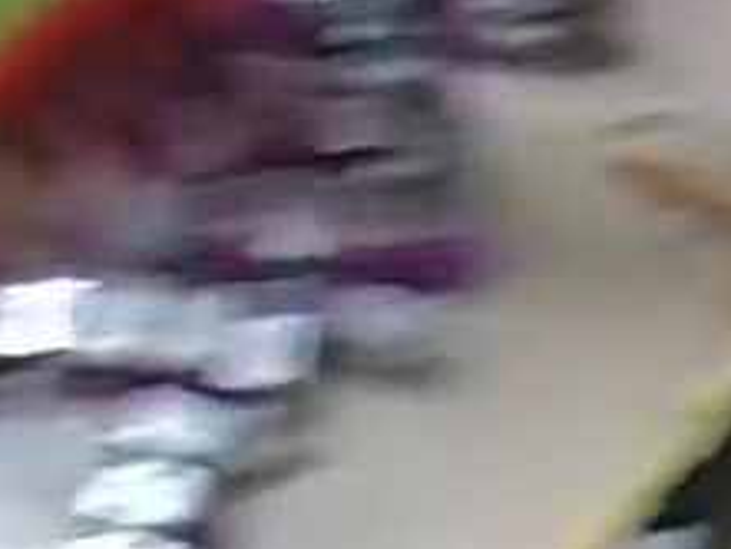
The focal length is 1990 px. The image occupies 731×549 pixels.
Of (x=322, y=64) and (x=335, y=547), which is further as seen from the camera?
(x=322, y=64)

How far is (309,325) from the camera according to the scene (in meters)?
0.507

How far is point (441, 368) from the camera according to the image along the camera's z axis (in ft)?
1.675

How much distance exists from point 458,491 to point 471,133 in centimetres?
10.6

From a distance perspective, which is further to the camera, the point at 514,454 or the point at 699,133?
the point at 699,133

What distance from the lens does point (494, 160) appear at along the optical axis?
54.1cm

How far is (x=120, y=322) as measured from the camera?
51.0 cm

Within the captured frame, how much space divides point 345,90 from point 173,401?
0.108 meters

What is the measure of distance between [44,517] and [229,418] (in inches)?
2.05

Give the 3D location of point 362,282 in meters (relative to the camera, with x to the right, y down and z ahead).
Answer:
(-0.001, 0.002, 0.515)

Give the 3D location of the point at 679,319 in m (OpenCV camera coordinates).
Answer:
(0.082, 0.012, 0.516)

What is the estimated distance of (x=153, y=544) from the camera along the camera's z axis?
0.473 metres

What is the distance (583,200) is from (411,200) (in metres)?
0.046

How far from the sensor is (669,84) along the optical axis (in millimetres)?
578

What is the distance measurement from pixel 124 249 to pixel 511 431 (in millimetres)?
113

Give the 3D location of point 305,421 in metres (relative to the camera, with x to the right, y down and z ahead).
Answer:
(-0.015, 0.037, 0.503)

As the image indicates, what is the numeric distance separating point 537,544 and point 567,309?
0.066 m

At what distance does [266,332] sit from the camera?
0.507 meters

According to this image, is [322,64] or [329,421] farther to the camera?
[322,64]

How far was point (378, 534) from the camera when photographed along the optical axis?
0.492 meters

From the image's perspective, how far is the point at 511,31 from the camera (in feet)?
1.872
